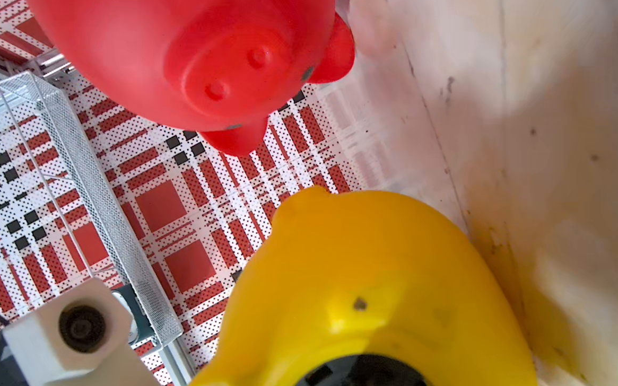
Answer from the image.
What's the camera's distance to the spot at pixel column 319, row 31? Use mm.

Maybe 130mm.

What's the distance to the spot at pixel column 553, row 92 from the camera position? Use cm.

It's roughly 5.6cm from the lens.

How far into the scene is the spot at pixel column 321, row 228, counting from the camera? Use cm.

11.0cm or so.

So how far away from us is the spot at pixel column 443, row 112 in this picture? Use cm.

It's roughly 10.5cm from the lens.

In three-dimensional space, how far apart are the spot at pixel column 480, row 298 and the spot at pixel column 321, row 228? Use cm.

It's about 5.0cm.

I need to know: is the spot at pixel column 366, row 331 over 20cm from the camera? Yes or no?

No.

